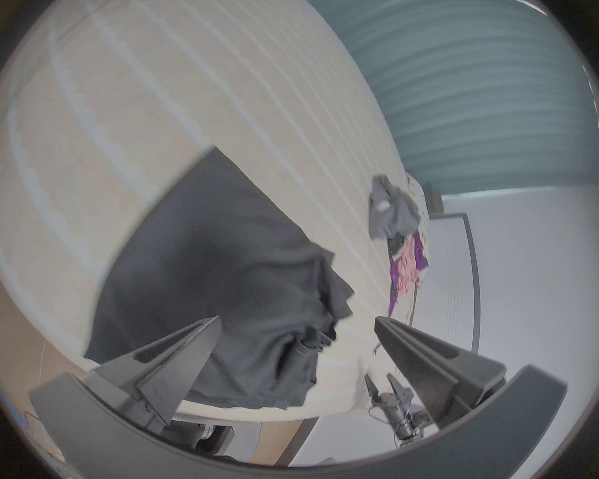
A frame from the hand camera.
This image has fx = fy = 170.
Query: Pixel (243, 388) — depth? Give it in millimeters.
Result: 140
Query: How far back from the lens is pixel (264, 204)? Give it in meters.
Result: 0.187
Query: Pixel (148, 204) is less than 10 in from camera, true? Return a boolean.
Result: True
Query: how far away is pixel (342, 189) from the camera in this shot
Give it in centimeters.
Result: 34.2
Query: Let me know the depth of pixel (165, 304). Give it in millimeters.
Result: 105
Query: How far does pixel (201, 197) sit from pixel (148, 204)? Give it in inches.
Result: 1.9
